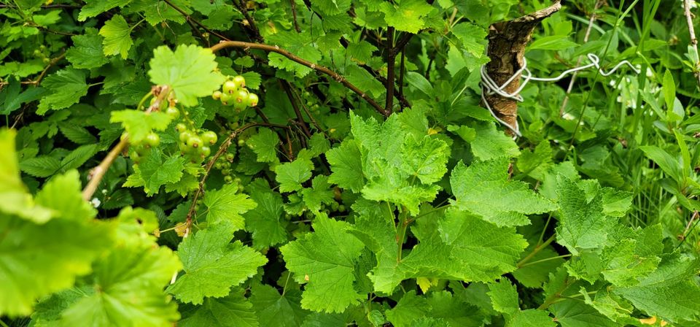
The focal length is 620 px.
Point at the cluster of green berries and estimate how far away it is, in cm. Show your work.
Pixel: (235, 93)
Edges: (214, 91), (257, 100)
Apparent span = √((257 − 214)² + (100 − 91)²) = 44 px
Physical span ≈ 3.3 cm
Distance from the camera = focal length × physical span ÷ apparent span = 620 × 3.3 ÷ 44 = 46.5 cm
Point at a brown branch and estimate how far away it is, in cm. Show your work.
Pixel: (303, 63)
Edges: (219, 42), (389, 112)
Apparent span = √((389 − 219)² + (112 − 42)²) = 184 px
Physical span ≈ 16.9 cm
Distance from the camera = focal length × physical span ÷ apparent span = 620 × 16.9 ÷ 184 = 56.9 cm
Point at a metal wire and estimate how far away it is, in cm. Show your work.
Pixel: (528, 77)
Edges: (481, 97), (627, 60)
Apparent span = √((627 − 481)² + (97 − 60)²) = 151 px
Physical span ≈ 16.6 cm
Distance from the camera = focal length × physical span ÷ apparent span = 620 × 16.6 ÷ 151 = 68.2 cm
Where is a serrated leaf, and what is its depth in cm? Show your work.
Pixel: (495, 193)
Edges: (451, 176), (553, 209)
Apparent span = √((553 − 451)² + (209 − 176)²) = 107 px
Physical span ≈ 8.7 cm
Distance from the camera = focal length × physical span ÷ apparent span = 620 × 8.7 ÷ 107 = 50.4 cm
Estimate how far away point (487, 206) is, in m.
0.499
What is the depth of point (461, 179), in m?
0.515
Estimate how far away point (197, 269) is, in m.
0.500
